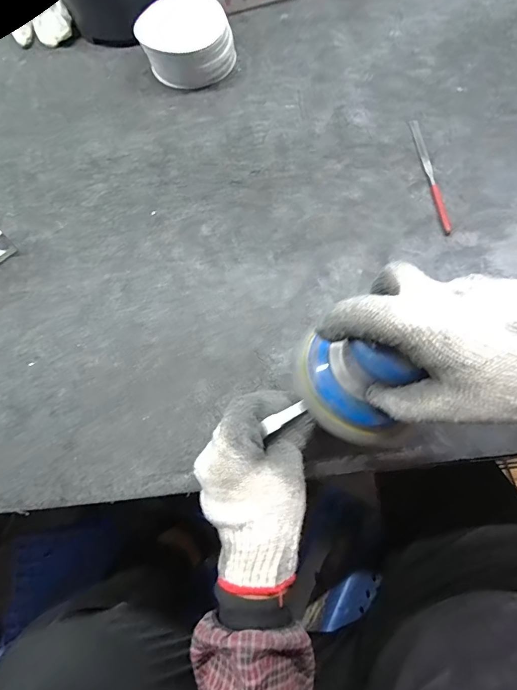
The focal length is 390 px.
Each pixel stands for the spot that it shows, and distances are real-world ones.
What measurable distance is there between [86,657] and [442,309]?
37.4 centimetres

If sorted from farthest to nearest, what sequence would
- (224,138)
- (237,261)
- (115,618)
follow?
(224,138), (237,261), (115,618)

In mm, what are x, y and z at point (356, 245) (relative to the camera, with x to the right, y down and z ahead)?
(112, -114, 442)

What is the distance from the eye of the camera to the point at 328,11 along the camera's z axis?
23.26 inches

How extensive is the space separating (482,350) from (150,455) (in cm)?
28.7

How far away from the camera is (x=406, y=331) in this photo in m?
0.237

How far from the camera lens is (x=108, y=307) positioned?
420 mm

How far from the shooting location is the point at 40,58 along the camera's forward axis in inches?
22.77

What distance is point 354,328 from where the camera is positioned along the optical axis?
0.251m

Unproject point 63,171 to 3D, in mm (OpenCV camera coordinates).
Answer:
(-252, -225, 493)

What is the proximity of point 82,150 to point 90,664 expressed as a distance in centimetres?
55.9

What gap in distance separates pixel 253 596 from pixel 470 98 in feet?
2.068

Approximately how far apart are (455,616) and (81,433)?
0.367 metres

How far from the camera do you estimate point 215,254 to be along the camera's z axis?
1.453ft

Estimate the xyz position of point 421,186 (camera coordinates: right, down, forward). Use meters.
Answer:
(0.196, -0.191, 0.468)

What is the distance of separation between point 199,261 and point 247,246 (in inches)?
2.29

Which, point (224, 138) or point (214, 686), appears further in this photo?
point (224, 138)

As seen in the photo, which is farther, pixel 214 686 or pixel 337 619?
pixel 337 619

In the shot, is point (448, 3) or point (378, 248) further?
point (448, 3)

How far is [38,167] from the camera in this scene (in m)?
0.496

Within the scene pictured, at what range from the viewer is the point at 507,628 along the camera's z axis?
28.4 cm

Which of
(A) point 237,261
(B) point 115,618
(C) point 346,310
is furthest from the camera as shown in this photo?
(A) point 237,261

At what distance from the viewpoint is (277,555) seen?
0.906 feet
